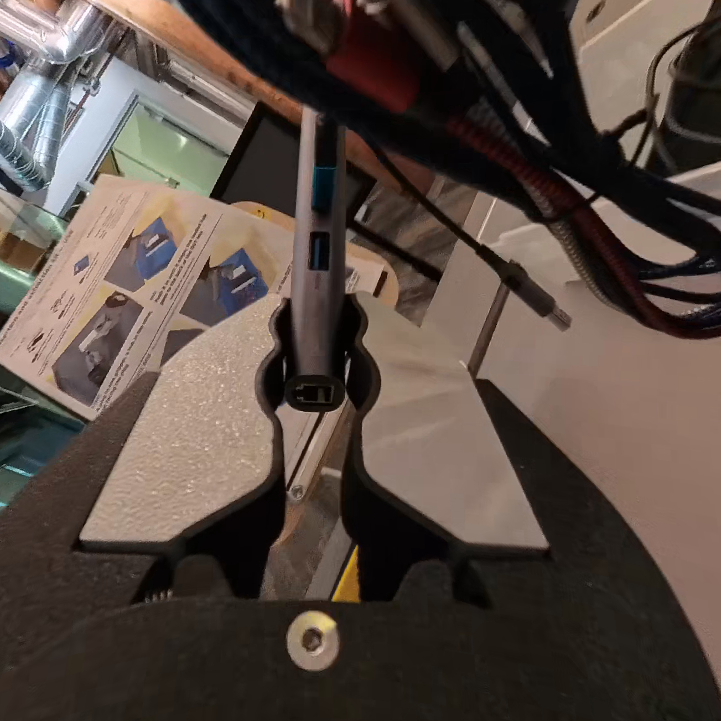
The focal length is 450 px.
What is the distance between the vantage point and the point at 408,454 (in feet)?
0.260

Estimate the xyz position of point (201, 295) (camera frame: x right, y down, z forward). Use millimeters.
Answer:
(-179, -74, 479)

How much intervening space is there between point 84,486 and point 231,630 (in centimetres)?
3.5

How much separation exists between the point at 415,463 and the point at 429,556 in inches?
0.59

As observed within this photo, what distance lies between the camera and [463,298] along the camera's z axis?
0.622m

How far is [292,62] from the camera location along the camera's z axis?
0.253 ft

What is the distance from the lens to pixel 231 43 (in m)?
0.076

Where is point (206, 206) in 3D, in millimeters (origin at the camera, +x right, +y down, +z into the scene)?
(-183, -182, 497)

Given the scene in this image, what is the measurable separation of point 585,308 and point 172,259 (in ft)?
1.410

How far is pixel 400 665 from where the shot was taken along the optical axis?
5.1 centimetres

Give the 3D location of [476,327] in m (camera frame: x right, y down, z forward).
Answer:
(0.140, -0.043, 0.568)

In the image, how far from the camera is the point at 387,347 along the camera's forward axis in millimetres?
104

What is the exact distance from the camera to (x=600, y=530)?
0.235 ft

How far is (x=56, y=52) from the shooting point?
7.992ft

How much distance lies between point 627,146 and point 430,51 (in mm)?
486

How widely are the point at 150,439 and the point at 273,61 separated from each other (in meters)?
0.072

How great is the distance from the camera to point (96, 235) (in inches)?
20.87
